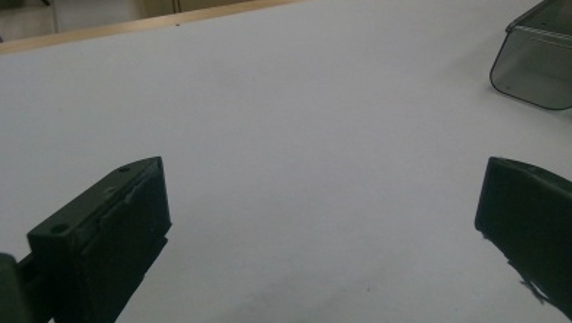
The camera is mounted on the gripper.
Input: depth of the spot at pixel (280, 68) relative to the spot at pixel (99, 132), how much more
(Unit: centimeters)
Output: Subtracting the depth of the spot at pixel (99, 132) from that of the spot at pixel (280, 68) gives 7.0 cm.
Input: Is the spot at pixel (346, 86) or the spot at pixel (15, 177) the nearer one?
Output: Comparing the spot at pixel (346, 86) with the spot at pixel (15, 177), the nearer to the camera is the spot at pixel (15, 177).
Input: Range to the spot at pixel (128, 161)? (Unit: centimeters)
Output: The distance from the camera to the spot at pixel (128, 161) is 19.0 cm.
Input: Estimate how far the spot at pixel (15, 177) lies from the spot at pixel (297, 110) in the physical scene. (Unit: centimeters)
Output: The actual distance between the spot at pixel (297, 110) and the spot at pixel (15, 177) is close to 17.8 cm.
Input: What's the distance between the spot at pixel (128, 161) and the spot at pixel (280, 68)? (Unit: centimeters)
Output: The spot at pixel (128, 161) and the spot at pixel (280, 68) are 15.3 cm apart.
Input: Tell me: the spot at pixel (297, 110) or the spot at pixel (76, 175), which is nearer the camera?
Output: Depth-wise, of the spot at pixel (297, 110) and the spot at pixel (76, 175), the nearer is the spot at pixel (76, 175).
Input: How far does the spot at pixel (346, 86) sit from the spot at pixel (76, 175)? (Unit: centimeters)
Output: From the spot at pixel (76, 175) to the spot at pixel (346, 86) it is 20.1 cm.
